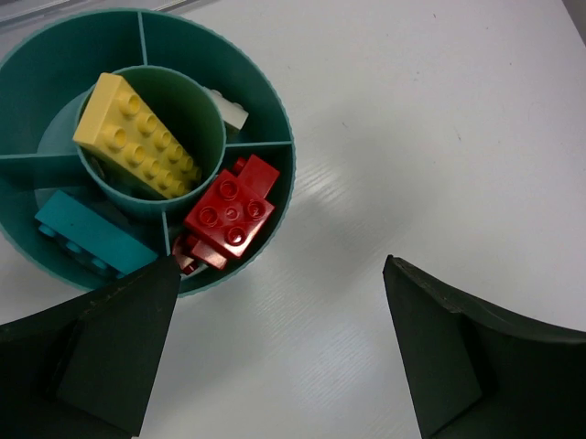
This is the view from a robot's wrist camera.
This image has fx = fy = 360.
Turn this picture through a full turn: is the teal brick near (87, 236) then on the right or left of it?
Options: right | left
=> left
In a horizontally flipped copy of this photo, which side of the legos near (229, 211) would the teal brick near (87, 236) be on: right or left?
Options: right | left
=> right
If a scanner bar swept this photo starting at its right side, which would it pass over later, the yellow brick near (138, 135) or the legos near (229, 211)?
Options: the legos | the yellow brick
=> the yellow brick
If each object's y is its pixel distance from the top edge of the image, which is nearer zero, the teal brick near (87, 236) or the yellow brick near (138, 135)?
Options: the teal brick | the yellow brick
=> the yellow brick
